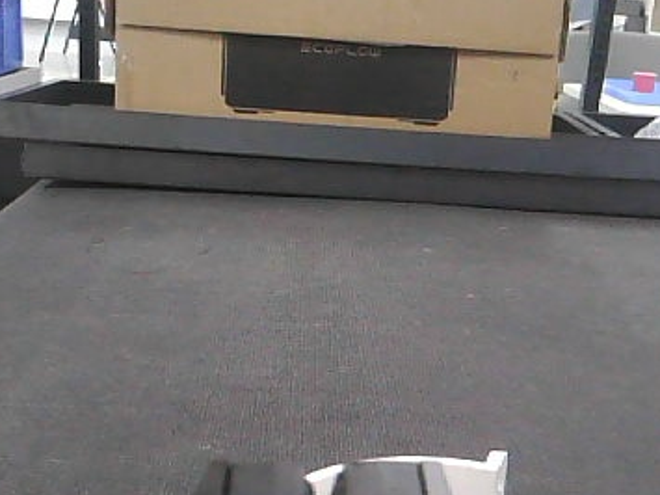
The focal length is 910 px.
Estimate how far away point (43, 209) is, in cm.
87.9
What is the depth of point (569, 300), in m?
0.72
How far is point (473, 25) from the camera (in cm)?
94.8
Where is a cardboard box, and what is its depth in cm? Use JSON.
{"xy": [259, 12], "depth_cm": 94.3}
